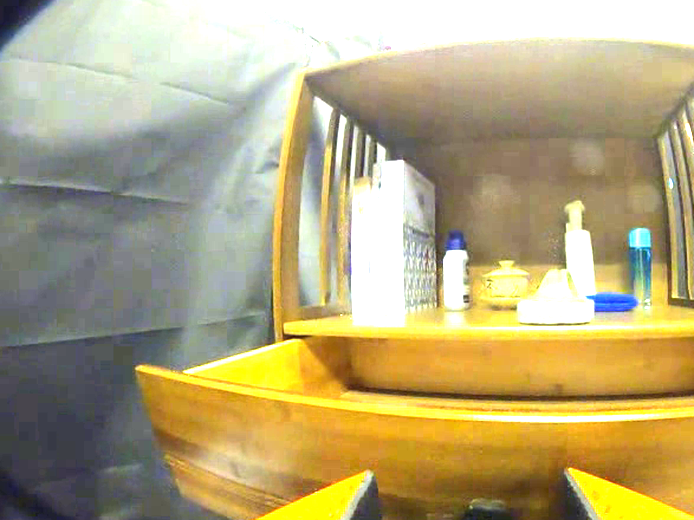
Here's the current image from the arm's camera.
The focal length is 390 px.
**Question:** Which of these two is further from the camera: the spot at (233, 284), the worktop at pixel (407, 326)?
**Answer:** The spot at (233, 284).

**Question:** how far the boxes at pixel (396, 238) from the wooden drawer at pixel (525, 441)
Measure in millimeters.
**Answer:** About 422 millimeters.

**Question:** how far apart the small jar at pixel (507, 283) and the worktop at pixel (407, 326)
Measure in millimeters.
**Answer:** About 239 millimeters.

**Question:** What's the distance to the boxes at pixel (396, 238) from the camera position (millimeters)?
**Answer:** About 534 millimeters.

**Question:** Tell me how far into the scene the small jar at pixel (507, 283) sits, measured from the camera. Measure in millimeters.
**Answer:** About 531 millimeters.

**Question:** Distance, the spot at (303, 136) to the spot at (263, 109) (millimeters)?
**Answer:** About 900 millimeters.

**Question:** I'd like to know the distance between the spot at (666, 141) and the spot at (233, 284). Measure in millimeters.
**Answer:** About 1066 millimeters.

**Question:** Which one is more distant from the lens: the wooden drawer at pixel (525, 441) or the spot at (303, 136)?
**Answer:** The spot at (303, 136).

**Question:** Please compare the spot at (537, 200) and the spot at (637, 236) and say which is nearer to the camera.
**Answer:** The spot at (637, 236).

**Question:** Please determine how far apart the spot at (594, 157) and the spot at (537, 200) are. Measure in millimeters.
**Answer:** About 150 millimeters.

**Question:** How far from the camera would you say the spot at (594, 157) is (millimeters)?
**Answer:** About 587 millimeters.

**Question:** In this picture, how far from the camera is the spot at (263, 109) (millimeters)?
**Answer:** About 1241 millimeters.

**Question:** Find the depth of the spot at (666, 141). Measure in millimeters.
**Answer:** About 473 millimeters.

